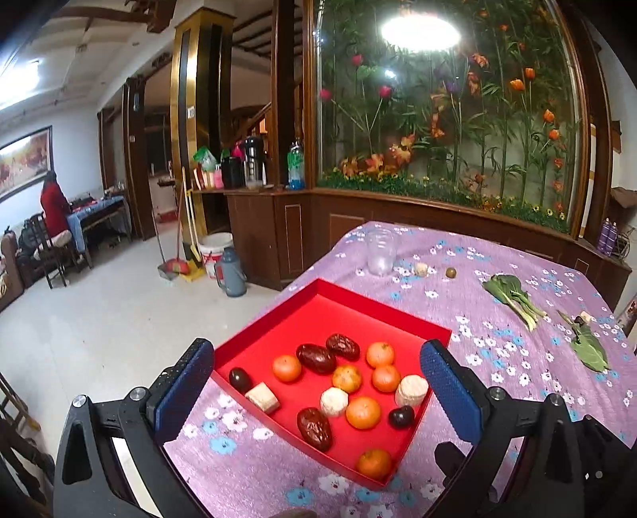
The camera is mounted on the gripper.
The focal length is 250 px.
In this photo, does the purple flowered tablecloth @ column 498, row 319 lie less than 70 centimetres from the point the shot was taken from?
Yes.

In terms of distance from the camera, by what margin does the spot at pixel column 435, row 101 exceed the red tray @ column 319, row 315? A rough figure will do. Don't use digits.
Sixty-four centimetres.

How far back from the lens is the spot at pixel column 380, row 473? A rough figure will do. Don't use digits.
Fifteen centimetres.

Find the depth of the spot at pixel column 361, row 199. A rough figure will do. Don't use digits.
One hundred forty centimetres.

